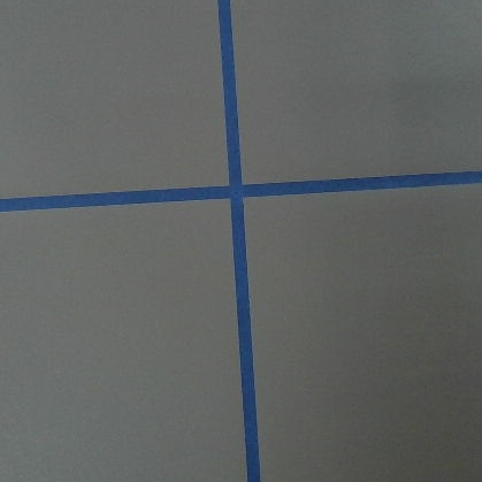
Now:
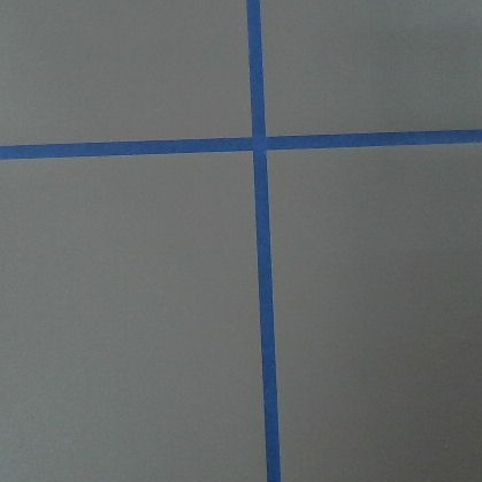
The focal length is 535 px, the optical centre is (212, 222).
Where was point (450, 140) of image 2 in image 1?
[414, 184]
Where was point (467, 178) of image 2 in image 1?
[432, 220]
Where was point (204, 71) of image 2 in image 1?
[183, 126]
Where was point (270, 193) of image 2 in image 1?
[248, 238]
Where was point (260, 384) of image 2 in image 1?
[242, 418]
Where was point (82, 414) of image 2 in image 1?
[74, 450]
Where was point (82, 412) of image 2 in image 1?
[74, 448]
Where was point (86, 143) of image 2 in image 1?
[75, 194]
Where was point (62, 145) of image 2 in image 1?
[53, 197]
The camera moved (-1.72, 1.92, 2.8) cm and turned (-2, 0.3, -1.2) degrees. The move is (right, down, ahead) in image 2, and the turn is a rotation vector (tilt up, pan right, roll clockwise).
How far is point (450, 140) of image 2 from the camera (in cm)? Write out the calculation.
Match in image 1: (414, 184)
Lens distortion: small
With the camera's turn undone = (414, 184) rotated by (2, -0.3, 1.2) degrees = (412, 169)
Shift in x = 412 − 450 = -38 px
Pixels from centre = 412 − 212 = 200 px
Depth = (focal length × move right − pixels from centre × move ahead) ÷ shift = (535 × (-1.72) − 200 × 2.8) ÷ (-38) = (-920.2 − 560) ÷ (-38) = -1480.2 ÷ (-38) = 39.0 cm
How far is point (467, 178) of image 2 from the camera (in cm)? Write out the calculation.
Match in image 1: (432, 220)
Lens distortion: small
With the camera's turn undone = (432, 220) rotated by (2, -0.3, 1.2) degrees = (429, 206)
Shift in x = 429 − 467 = -38 px
Pixels from centre = 429 − 212 = 217 px
Depth = (focal length × move right − pixels from centre × move ahead) ÷ shift = (535 × (-1.72) − 217 × 2.8) ÷ (-38) = (-920.2 − 607.6) ÷ (-38) = -1527.8 ÷ (-38) = 40.2 cm
